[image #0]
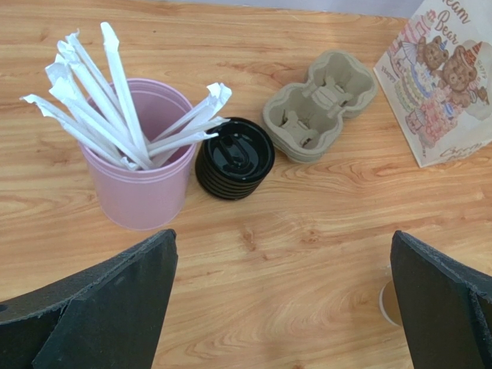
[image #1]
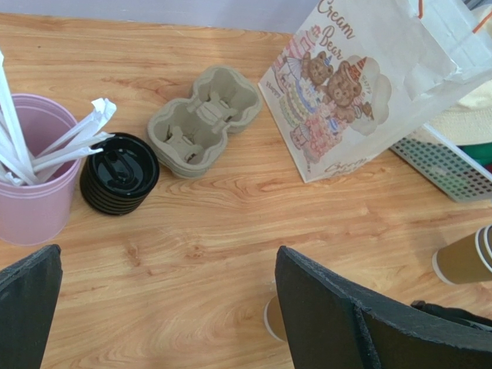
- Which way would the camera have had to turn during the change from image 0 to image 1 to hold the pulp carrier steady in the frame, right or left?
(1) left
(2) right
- (1) left
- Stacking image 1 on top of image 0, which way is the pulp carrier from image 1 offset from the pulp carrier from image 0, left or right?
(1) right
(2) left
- (2) left
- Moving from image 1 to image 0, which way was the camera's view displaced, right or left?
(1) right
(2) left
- (2) left
